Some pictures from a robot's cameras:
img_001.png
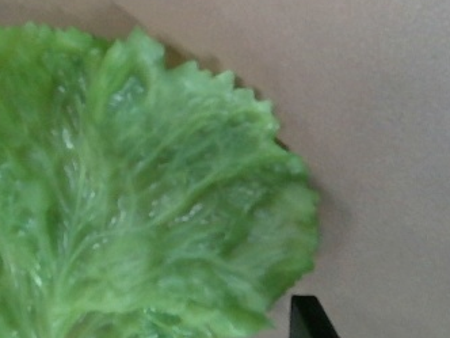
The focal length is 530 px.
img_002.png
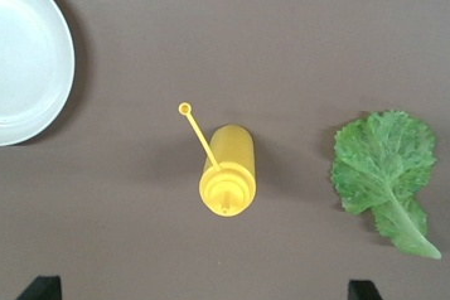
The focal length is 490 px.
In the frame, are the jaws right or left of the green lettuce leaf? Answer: left
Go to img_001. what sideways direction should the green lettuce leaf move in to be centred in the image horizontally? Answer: right
